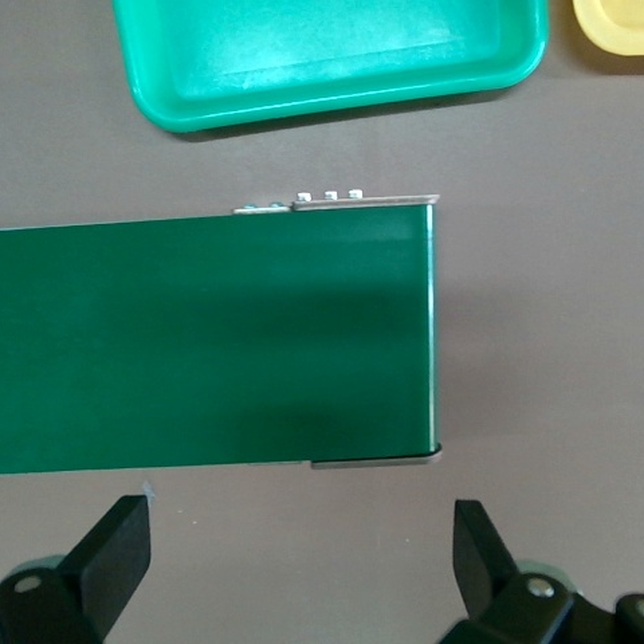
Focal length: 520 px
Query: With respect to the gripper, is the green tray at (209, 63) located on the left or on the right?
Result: left
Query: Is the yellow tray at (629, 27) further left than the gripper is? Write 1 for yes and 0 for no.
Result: 0
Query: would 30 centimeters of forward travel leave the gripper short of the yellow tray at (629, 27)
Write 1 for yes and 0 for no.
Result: 0
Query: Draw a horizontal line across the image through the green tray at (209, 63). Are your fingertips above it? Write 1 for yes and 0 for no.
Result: 0
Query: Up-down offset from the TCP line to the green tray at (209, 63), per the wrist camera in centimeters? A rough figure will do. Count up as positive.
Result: 21
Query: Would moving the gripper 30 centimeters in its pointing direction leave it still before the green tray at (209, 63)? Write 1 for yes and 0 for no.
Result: 0
